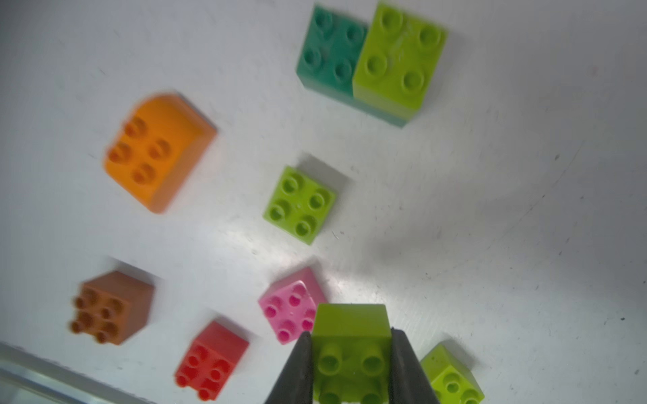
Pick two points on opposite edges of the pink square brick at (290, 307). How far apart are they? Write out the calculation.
Actual size ≈ 3.5 cm
Edge pixels: (267, 319), (322, 293)
Apparent size = √((322 − 267)² + (319 − 293)²) = 61 px
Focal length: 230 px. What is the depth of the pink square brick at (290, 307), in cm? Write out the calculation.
Depth = focal length × actual size ÷ apparent size = 230 × 3.5 ÷ 61 = 13.2 cm
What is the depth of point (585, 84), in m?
0.125
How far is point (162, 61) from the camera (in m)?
0.133
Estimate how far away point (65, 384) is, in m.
0.168
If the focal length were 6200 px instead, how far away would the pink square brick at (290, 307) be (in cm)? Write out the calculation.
Depth = focal length × actual size ÷ apparent size = 6200 × 3.5 ÷ 61 = 355.7 cm
